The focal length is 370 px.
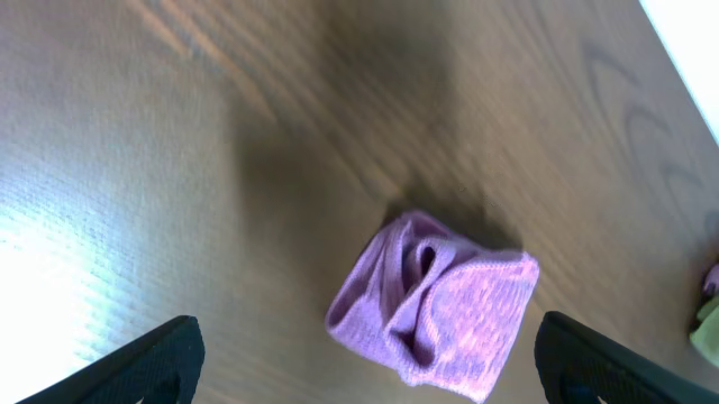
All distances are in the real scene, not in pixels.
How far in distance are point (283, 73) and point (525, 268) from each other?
0.215 metres

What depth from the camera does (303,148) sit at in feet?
0.782

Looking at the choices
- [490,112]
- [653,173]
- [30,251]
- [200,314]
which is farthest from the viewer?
[653,173]

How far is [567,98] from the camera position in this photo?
349mm

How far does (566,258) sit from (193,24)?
380 mm

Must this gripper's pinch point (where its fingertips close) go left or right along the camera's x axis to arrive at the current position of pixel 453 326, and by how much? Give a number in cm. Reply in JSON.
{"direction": "right", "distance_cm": 6.2}

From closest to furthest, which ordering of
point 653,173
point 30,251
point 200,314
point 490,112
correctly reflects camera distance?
point 30,251, point 200,314, point 490,112, point 653,173

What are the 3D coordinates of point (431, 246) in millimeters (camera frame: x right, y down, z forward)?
(42, 26, 220)

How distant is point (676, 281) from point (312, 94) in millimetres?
532

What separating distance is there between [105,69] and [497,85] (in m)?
0.277

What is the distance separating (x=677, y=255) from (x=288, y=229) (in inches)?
20.31

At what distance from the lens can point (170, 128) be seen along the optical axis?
0.666 ft

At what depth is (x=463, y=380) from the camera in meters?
0.263

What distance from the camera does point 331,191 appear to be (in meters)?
0.249

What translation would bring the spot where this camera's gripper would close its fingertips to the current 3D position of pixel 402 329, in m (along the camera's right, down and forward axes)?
(0.026, 0.043, 0.127)

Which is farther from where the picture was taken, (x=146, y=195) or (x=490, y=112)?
(x=490, y=112)

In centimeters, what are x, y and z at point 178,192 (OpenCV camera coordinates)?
(-10.5, -0.6, 20.8)

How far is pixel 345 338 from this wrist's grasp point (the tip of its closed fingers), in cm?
16.1

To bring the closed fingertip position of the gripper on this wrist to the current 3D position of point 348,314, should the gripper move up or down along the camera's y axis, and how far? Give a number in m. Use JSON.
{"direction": "down", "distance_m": 0.040}

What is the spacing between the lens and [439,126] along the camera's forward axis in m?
0.285

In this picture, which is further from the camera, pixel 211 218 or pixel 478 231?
pixel 478 231

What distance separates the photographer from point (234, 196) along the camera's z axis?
8.72 inches

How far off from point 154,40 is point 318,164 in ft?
0.376

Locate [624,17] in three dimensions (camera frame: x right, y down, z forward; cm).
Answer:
(27.5, -19.5, 37.8)

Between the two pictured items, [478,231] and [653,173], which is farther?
[653,173]

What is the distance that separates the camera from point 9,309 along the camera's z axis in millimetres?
179

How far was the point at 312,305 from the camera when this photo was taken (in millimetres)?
251
